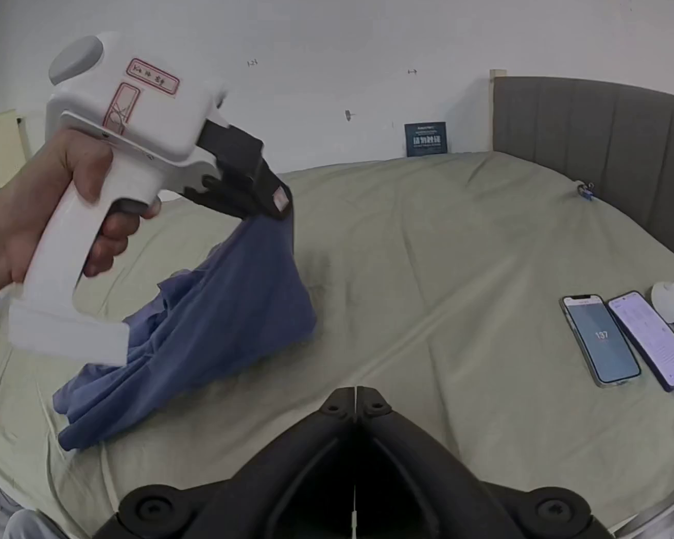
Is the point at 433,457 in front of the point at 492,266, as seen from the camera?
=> yes
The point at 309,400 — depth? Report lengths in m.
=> 0.284m
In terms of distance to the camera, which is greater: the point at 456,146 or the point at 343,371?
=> the point at 456,146
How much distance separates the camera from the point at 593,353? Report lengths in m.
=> 0.245m
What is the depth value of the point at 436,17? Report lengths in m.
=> 0.817m
